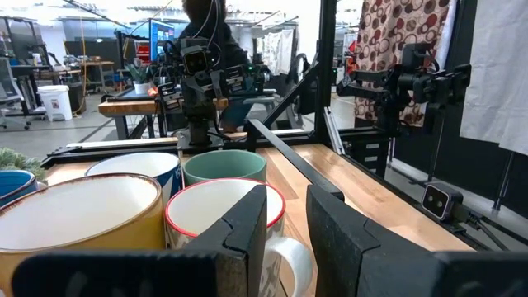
Question: Tell me the horizontal and vertical moves to align the end effector with the yellow mug at x=97, y=211. No need to be exact.
Answer: 5 in to the left, then 2 in down

Question: If I wanted my jaws lined up with the white mug at x=199, y=205, how far would I slide sideways? No need to be exact.
Answer: 2 in to the left

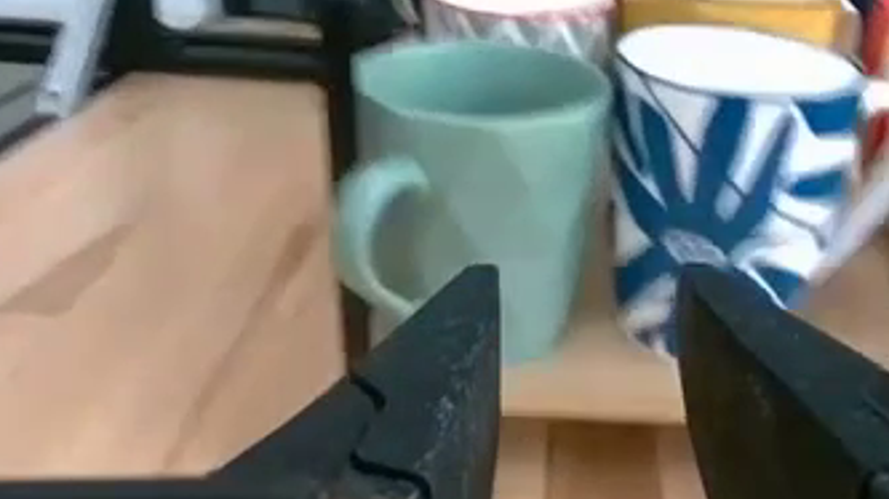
Question: If I wanted my jaws lined up with the teal mug at x=465, y=190, how far would I slide sideways? No need to be exact.
Answer: 1 in to the left

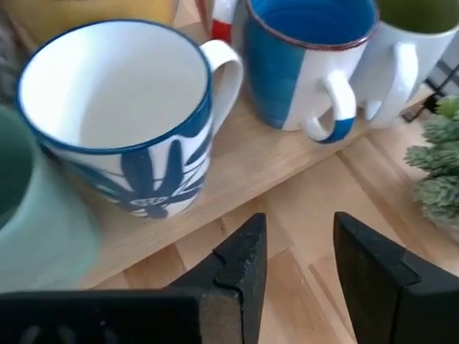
Question: If I wanted my jaws lined up with the teal mug at x=31, y=230, how far would I slide sideways? No need to be exact.
Answer: 4 in to the left

